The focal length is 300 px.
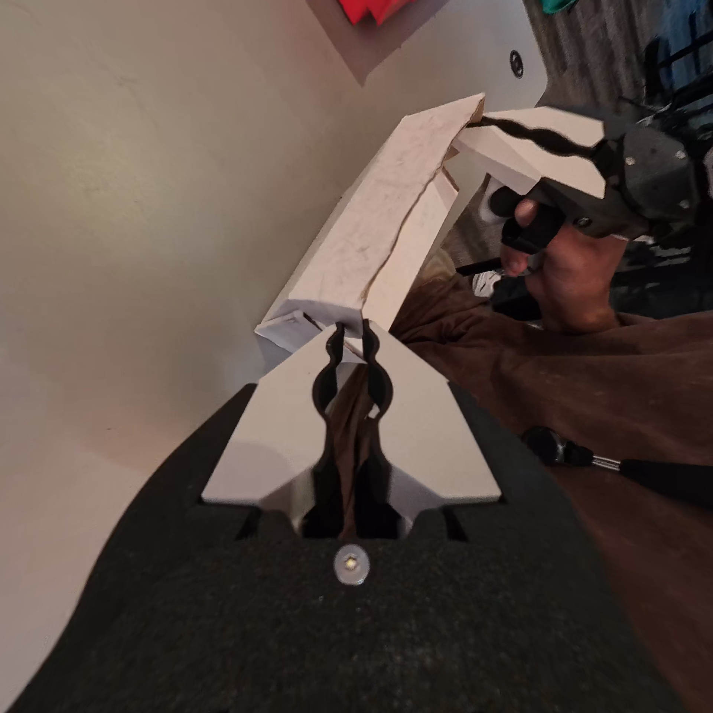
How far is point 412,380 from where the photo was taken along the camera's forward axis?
97 mm

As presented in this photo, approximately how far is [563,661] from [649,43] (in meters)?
4.050

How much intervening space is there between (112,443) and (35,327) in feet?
0.278

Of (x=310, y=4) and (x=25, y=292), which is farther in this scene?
(x=310, y=4)

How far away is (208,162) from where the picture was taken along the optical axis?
22.6 centimetres

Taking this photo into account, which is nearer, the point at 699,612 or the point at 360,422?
the point at 699,612

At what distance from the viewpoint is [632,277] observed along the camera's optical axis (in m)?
1.465

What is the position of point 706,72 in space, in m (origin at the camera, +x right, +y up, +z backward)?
(3.188, 2.585, -2.728)

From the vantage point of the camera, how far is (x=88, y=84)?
188mm

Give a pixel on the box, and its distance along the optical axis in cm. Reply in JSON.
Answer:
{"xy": [370, 231], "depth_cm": 14.4}

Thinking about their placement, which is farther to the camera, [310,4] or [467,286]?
[467,286]

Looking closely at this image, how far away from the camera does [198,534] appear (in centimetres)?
5.7

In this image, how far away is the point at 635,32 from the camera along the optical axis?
7.437 ft

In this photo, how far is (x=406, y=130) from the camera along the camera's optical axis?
7.10 inches

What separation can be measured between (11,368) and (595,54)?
3.184 m

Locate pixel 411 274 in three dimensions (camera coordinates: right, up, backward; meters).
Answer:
(0.035, 0.053, -0.193)

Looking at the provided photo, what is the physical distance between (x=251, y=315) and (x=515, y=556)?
0.237 metres

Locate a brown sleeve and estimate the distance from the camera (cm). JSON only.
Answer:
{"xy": [578, 386], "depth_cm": 25.7}

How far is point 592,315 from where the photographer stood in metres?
0.278
